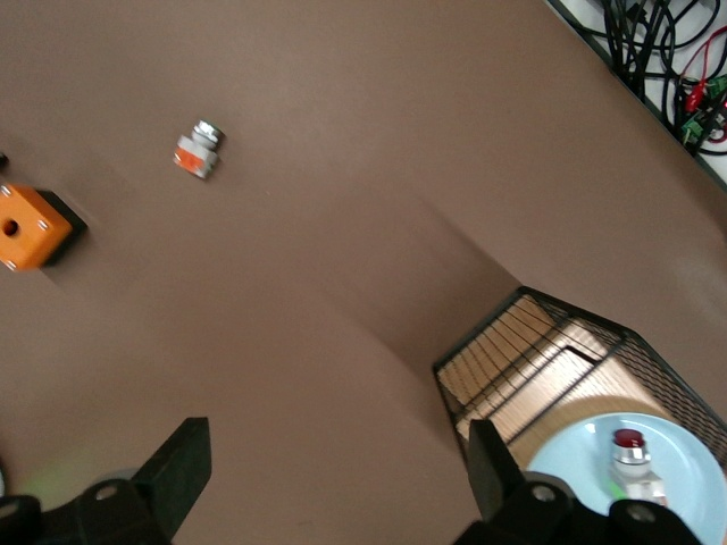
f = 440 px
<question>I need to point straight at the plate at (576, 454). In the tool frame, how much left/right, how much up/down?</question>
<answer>right 20.5 cm, down 12.4 cm</answer>
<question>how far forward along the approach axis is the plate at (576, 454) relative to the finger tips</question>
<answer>23.2 cm</answer>
